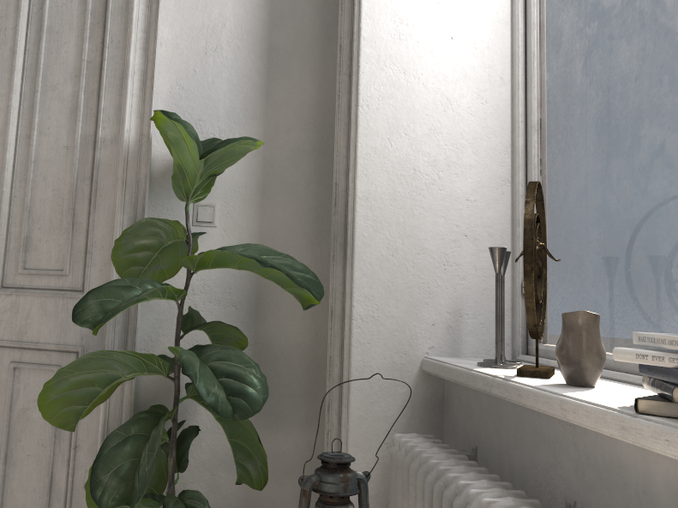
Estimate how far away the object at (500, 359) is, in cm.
185.4
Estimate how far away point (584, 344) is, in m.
1.417
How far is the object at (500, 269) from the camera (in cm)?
197.4
